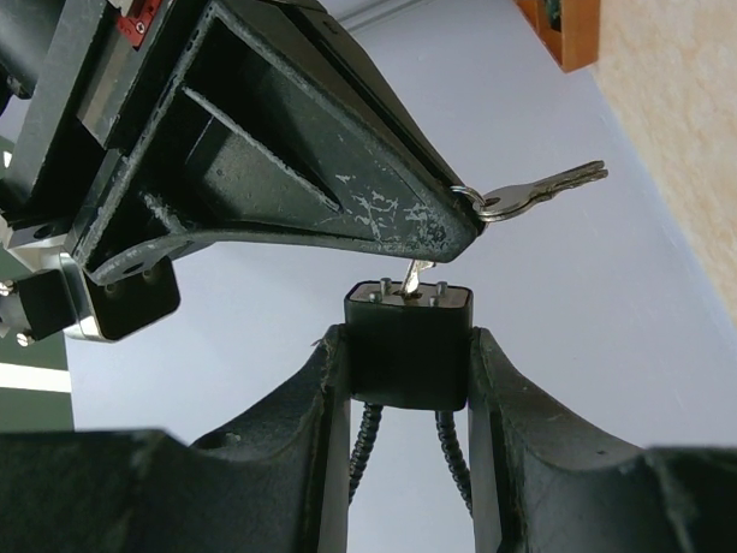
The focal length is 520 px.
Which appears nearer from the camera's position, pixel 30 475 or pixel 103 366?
pixel 30 475

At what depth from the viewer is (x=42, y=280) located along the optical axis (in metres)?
0.198

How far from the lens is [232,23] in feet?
0.382

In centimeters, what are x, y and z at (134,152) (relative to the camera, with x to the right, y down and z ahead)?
(-6.0, -3.2, 14.0)

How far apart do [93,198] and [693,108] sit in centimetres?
55.3

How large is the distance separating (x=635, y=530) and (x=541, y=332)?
68.6 centimetres

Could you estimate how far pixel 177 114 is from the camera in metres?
0.135

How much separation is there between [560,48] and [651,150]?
0.191 metres

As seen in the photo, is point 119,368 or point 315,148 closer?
point 315,148

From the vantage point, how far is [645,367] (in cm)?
63.6

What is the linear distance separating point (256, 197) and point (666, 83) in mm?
554

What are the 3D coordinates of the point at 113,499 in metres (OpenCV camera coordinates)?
(-0.015, 0.014, 0.033)

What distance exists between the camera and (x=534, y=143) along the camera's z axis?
751 millimetres

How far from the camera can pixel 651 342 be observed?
0.641 metres

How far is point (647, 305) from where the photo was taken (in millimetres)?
652

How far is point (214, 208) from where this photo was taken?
0.509 ft

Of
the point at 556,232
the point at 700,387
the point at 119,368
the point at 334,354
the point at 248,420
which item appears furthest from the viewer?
the point at 119,368

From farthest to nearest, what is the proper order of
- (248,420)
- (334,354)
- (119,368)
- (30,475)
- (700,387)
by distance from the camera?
(119,368), (700,387), (334,354), (248,420), (30,475)

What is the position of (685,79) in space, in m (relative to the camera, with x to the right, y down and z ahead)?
(0.318, -0.197, 0.490)

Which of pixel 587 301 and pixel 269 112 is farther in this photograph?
pixel 587 301

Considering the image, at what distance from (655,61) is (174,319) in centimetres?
75.4

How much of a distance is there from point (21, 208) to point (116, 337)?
0.226 feet

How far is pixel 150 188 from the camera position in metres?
0.152
